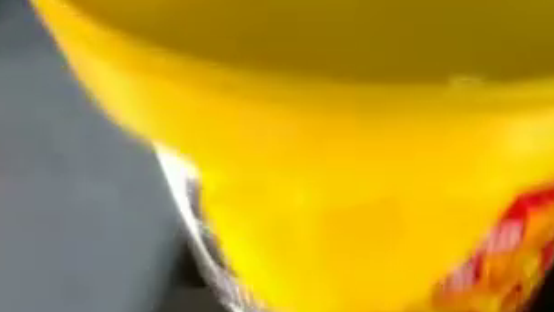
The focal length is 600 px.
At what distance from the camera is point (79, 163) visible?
31.3 centimetres

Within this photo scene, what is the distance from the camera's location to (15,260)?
0.907 feet

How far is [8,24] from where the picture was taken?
0.378m

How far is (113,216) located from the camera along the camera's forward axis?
0.293 meters

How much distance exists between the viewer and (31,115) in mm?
332

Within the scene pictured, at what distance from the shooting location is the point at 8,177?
1.001 feet

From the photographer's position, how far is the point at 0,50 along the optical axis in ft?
1.193

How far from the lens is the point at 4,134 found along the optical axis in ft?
1.062

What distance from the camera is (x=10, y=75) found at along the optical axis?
0.351m
